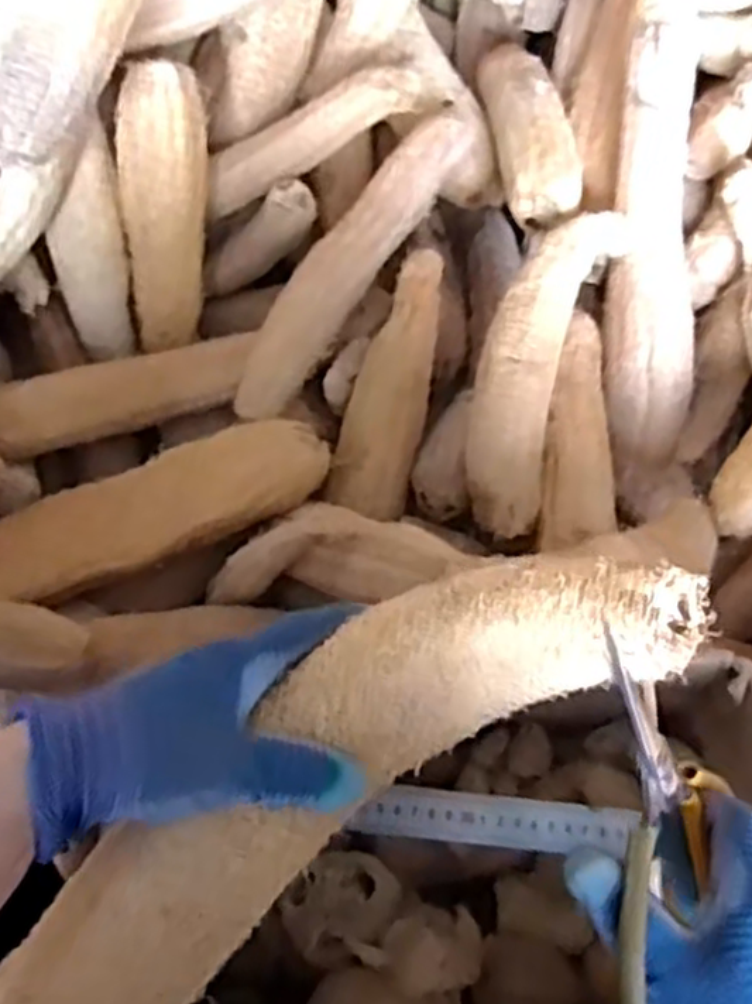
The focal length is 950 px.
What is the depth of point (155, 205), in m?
0.825
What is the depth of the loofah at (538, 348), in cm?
79.3
